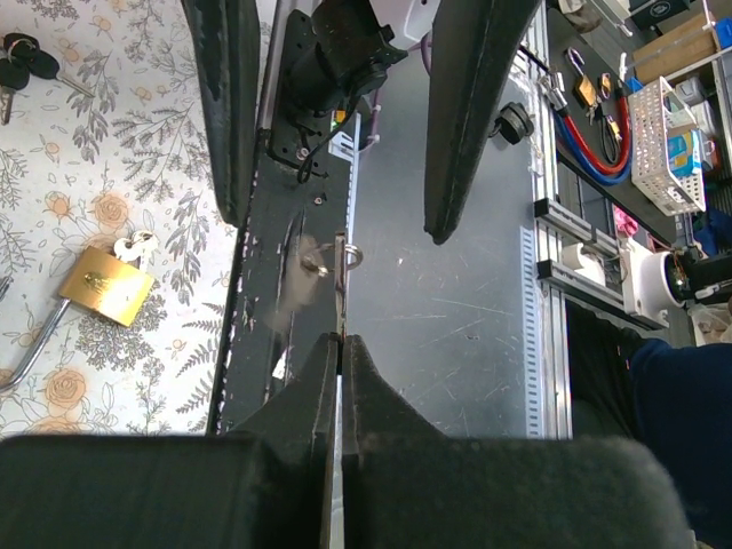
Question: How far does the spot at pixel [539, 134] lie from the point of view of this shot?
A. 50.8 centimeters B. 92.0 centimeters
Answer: B

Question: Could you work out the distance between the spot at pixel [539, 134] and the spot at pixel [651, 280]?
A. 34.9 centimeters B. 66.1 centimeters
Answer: A

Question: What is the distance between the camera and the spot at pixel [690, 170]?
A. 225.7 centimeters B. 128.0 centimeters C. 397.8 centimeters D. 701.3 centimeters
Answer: B

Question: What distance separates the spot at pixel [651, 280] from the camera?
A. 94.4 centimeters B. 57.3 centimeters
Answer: A

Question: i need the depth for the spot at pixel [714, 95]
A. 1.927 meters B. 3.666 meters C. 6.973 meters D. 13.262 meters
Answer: B

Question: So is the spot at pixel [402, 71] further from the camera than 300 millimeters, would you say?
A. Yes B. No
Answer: A

